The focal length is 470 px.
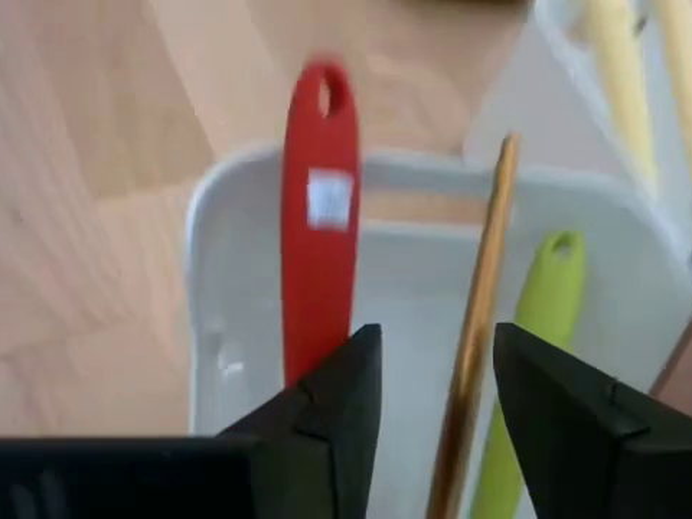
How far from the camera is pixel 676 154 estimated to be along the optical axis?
0.687 ft

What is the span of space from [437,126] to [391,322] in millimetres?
119

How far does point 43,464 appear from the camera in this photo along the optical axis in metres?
0.037

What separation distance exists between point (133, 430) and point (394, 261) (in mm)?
115

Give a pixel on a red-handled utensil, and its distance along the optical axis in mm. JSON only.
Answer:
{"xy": [322, 216], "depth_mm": 108}

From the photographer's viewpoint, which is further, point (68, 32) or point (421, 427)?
point (68, 32)

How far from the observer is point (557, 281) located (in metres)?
0.131

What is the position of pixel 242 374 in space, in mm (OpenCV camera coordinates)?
(-36, 41, 169)

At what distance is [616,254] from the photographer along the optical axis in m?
0.138

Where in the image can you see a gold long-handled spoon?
(483, 289)

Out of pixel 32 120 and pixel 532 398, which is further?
pixel 32 120

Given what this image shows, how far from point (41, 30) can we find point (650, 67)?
0.271m

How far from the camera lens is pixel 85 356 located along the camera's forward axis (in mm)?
163

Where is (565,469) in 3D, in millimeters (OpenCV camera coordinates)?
(34, 33, 69)

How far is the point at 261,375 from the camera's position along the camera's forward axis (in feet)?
0.558

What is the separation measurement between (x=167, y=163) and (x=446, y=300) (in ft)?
0.428

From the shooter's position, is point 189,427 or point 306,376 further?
point 189,427

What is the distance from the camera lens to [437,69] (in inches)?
10.61

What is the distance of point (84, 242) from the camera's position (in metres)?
0.178
